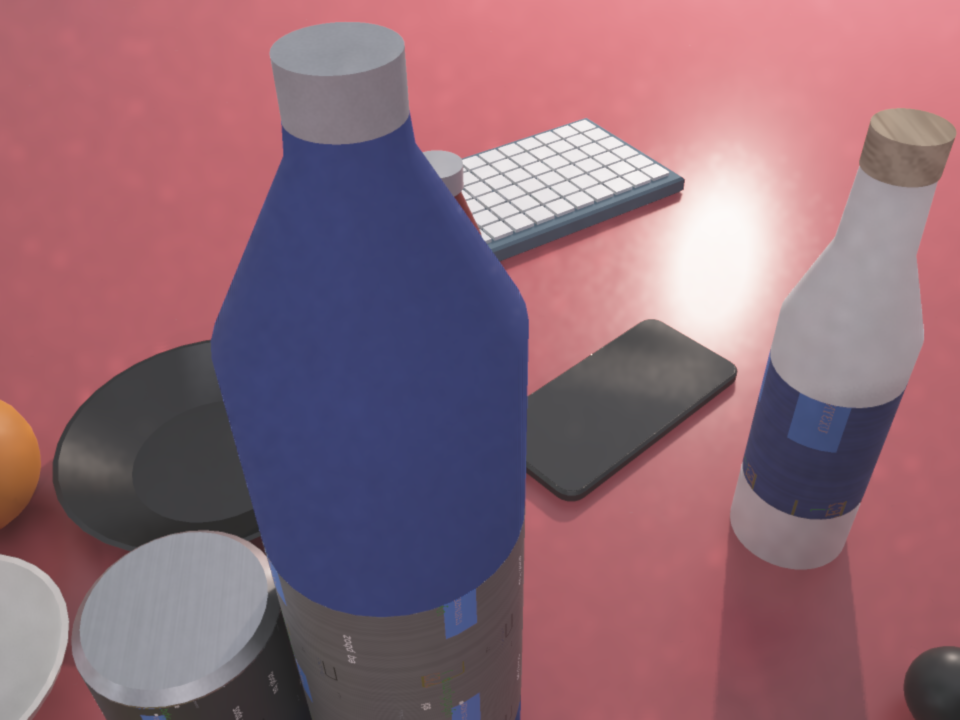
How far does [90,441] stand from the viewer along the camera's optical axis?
0.524m

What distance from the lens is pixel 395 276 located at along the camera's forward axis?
0.710 ft

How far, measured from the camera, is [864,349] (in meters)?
0.376

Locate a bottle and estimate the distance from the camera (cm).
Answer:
(842,353), 38.0 cm

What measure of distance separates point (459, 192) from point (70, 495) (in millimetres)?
262

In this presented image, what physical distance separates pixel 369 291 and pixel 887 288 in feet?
0.793

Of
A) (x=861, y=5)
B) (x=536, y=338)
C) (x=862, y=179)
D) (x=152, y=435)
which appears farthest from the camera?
(x=861, y=5)

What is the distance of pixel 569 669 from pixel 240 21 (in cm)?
87.1

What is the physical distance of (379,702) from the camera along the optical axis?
0.308 metres

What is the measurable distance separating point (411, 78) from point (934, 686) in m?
0.730

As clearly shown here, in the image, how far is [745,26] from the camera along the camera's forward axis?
1.008m

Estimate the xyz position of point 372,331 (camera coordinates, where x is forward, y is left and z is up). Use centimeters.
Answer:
(21.8, 2.5, 0.7)

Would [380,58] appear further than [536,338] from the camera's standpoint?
No

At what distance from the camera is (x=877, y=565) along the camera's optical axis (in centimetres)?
47.1

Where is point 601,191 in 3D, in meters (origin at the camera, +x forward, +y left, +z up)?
(0.720, -0.095, 0.132)

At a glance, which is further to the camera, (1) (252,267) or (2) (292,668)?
(2) (292,668)

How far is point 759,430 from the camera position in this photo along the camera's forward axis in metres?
0.439

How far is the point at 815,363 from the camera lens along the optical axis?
0.388 m
